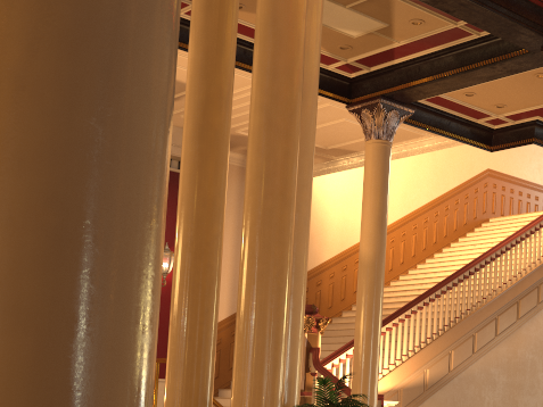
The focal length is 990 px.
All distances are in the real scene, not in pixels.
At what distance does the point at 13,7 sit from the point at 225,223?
16.4 m

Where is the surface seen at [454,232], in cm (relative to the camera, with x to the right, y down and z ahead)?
(402, 62, 2148)

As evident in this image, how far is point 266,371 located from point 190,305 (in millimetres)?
990

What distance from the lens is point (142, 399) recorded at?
142cm

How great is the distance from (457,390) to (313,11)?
29.4 feet

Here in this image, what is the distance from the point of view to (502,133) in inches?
590

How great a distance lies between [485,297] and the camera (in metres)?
16.1

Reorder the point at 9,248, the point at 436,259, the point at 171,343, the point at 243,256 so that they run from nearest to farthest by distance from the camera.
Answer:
the point at 9,248, the point at 243,256, the point at 171,343, the point at 436,259

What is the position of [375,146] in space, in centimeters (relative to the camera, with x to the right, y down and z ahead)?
(136, -74, 1310)

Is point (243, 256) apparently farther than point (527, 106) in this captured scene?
No

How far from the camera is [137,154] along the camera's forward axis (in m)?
1.44

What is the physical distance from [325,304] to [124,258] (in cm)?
1767

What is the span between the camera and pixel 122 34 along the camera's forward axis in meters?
1.45

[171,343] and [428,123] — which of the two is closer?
[171,343]

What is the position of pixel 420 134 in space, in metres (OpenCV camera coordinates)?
(2.38, -1.09, 15.94)

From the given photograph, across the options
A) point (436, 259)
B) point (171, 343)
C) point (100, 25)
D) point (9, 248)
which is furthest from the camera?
point (436, 259)

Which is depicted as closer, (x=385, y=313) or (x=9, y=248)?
(x=9, y=248)

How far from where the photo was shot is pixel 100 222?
1385 millimetres

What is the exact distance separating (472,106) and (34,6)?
13.1m

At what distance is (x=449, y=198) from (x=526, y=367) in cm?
569

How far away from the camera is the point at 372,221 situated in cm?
1288

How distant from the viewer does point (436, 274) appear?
19.5 m

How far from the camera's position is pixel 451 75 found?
12.1 meters
